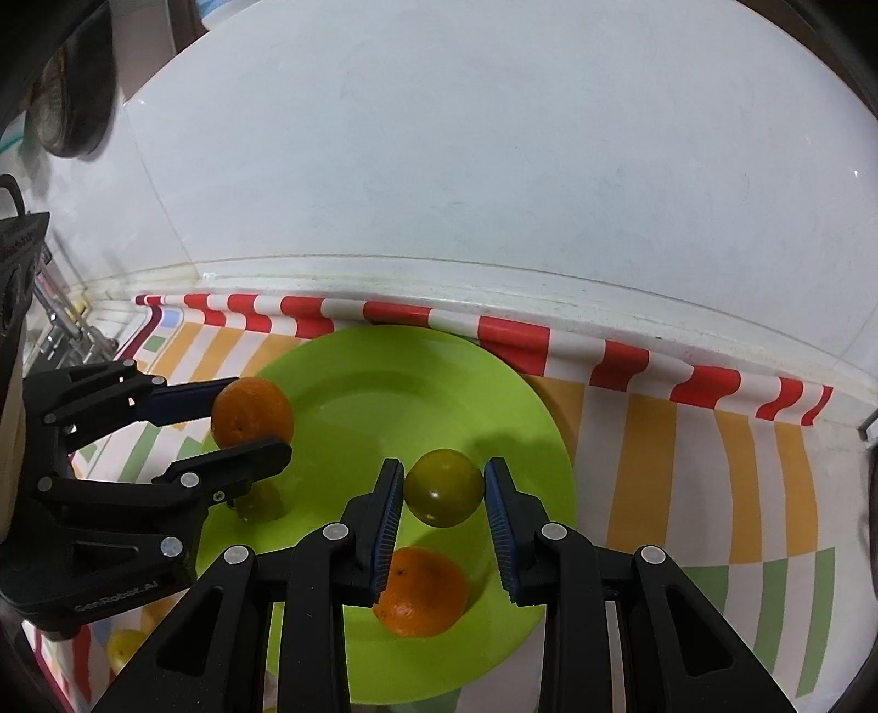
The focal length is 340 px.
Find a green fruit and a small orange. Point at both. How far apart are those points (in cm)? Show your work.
Green fruit: at (443, 486), depth ≈ 10.8 cm
Small orange: at (421, 591), depth ≈ 11.0 cm
Offset across the image ≈ 4.6 cm
Depth offset = 11.0 - 10.8 = 0.2 cm
Straight-line distance = sqrt(offset across the image^2 + depth offset^2) = sqrt(4.6^2 + 0.2^2) = 4.6 cm
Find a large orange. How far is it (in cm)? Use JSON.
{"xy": [253, 420], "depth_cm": 12.3}
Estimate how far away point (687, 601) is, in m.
0.046
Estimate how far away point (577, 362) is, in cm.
19.2
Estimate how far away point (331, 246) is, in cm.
20.2
